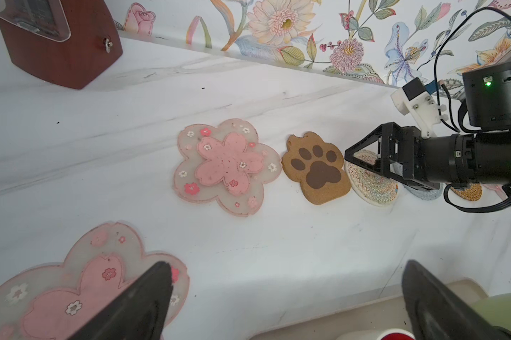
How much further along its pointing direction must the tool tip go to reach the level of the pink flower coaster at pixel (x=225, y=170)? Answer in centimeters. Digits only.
22.4
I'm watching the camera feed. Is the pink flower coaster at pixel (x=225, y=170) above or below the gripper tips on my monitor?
above
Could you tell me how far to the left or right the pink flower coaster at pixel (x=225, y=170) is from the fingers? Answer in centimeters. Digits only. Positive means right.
-8.4
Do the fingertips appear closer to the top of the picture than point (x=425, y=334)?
yes
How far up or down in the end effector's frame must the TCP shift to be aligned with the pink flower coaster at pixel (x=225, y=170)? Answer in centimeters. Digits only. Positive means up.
-9.9
